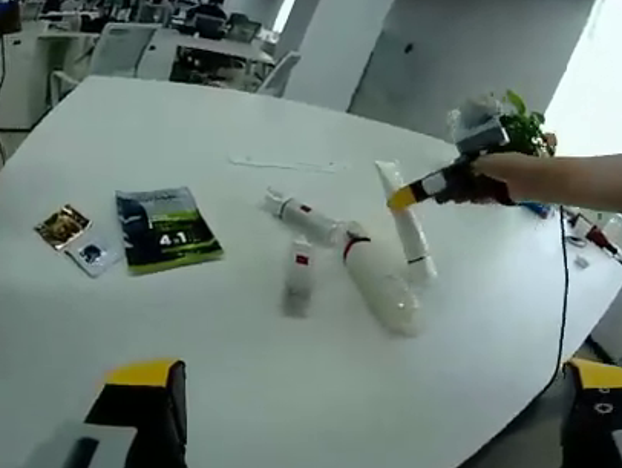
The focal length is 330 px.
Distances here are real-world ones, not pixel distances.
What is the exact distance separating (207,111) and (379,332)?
726 millimetres

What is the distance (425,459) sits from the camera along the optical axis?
0.226 m

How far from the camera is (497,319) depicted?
42.2 centimetres

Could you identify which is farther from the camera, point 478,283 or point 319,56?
point 319,56

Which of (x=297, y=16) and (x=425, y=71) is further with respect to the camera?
(x=425, y=71)

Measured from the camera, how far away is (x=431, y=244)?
565 mm

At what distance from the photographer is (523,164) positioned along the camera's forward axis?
316 mm

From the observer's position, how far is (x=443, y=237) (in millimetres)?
604

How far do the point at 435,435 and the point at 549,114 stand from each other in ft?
8.852

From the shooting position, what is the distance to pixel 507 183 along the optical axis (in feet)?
1.089

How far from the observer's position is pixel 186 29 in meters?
2.705

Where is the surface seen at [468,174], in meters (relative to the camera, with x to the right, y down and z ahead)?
(0.189, -0.073, 0.357)

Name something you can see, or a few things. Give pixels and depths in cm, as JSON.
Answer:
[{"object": "green booklet", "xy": [167, 230], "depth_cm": 38.2}, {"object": "potted plant", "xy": [517, 121], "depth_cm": 88.0}, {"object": "tube", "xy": [403, 224], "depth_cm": 43.4}, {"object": "red cap", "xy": [357, 240], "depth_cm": 43.3}]

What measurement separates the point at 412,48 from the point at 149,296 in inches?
149.86

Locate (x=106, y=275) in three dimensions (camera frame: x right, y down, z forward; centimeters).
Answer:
(-22.5, 4.5, 29.9)

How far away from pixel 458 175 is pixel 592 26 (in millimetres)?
2761

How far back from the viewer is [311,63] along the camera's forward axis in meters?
2.710

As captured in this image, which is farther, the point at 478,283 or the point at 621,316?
the point at 621,316
